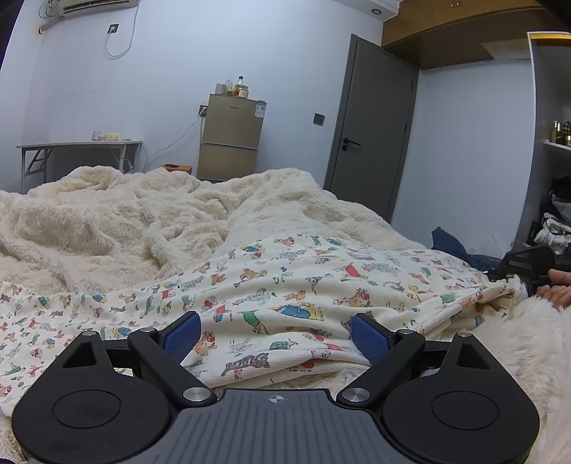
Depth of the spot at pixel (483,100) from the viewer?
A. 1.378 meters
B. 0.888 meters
A. 1.378 meters
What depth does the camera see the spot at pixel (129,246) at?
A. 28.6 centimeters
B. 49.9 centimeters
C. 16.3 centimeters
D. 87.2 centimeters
B. 49.9 centimeters
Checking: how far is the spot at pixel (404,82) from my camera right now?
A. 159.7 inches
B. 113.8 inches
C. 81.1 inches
C. 81.1 inches
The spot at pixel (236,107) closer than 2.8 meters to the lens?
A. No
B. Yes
B. Yes
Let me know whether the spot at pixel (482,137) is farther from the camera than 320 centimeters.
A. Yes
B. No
B. No
